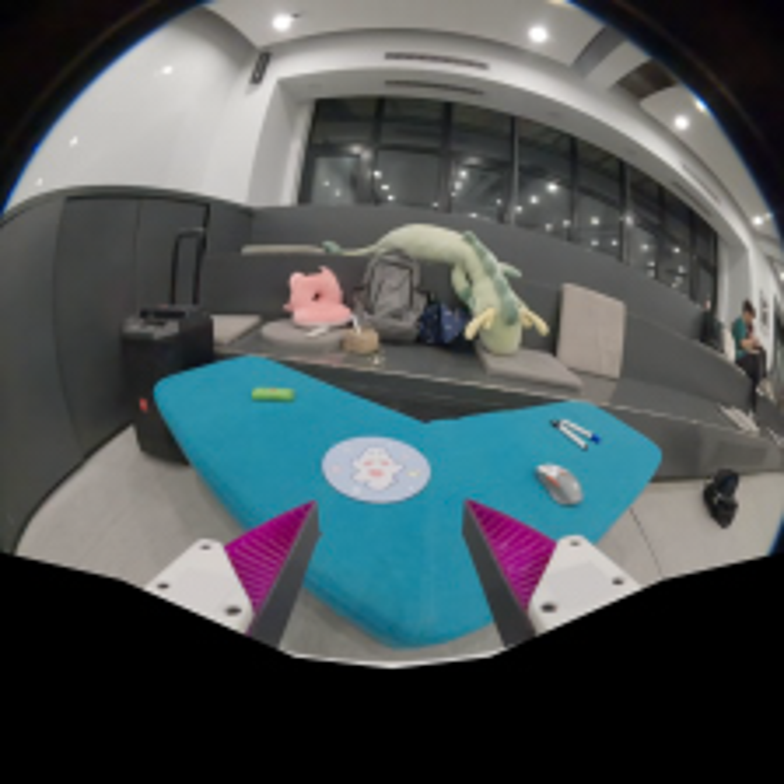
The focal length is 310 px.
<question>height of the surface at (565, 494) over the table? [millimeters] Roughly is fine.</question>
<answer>~17 mm.</answer>
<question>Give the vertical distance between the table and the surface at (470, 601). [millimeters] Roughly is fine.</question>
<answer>~0 mm.</answer>
